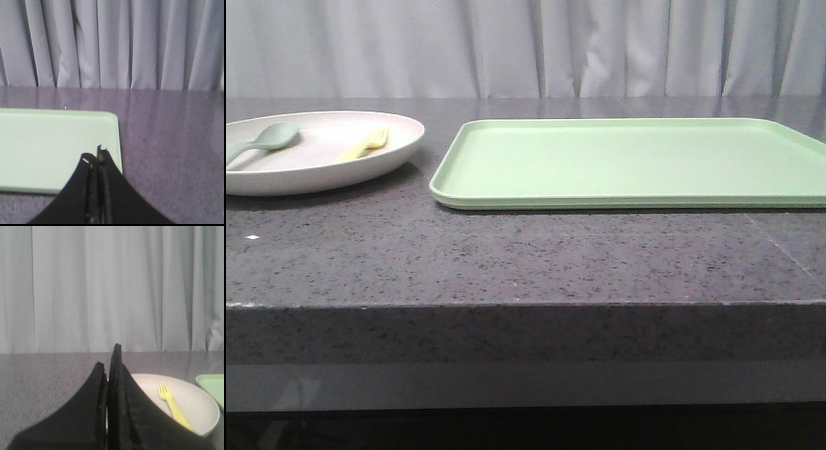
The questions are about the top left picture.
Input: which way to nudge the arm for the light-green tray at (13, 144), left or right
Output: left
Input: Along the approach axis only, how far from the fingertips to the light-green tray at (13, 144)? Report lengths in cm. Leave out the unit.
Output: 26.2
